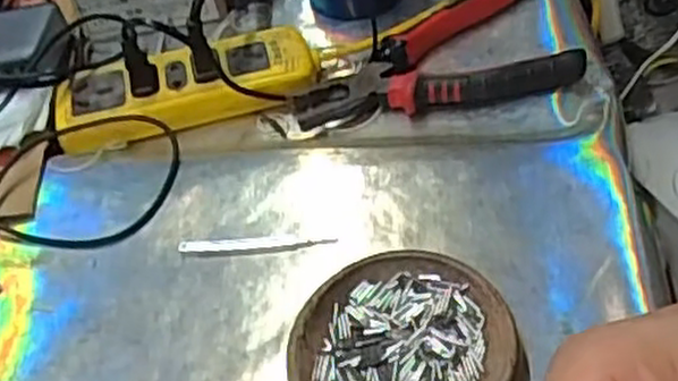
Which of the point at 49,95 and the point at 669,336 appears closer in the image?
the point at 669,336

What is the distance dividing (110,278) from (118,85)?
0.150 meters

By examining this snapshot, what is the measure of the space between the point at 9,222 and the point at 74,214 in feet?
0.126

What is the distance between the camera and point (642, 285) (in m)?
0.440

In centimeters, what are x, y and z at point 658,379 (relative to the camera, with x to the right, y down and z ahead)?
(9.2, 5.4, 23.9)

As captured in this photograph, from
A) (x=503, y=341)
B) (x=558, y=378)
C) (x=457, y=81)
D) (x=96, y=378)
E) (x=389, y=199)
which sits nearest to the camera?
(x=558, y=378)

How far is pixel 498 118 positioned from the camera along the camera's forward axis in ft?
1.815

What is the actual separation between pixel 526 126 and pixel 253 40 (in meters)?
0.199

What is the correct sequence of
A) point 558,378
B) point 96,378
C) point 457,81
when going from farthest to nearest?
point 457,81 → point 96,378 → point 558,378

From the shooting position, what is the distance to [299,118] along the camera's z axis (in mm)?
572

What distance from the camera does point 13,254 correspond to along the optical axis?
1.704 feet

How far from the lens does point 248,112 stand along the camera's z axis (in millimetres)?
579

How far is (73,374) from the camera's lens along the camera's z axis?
45.7cm

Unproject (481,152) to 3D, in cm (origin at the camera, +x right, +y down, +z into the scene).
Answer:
(8.9, -2.4, 51.9)

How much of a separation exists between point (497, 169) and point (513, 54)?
0.131m

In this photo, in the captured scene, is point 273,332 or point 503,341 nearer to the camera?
point 503,341

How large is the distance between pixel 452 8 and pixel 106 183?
0.887 feet

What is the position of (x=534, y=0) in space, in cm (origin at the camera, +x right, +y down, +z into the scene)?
(15.0, -14.5, 63.4)

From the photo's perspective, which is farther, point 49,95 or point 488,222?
point 49,95

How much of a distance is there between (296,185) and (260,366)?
0.399ft

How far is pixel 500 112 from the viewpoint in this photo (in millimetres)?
556

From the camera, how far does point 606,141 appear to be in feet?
1.672

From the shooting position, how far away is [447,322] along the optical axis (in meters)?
0.430
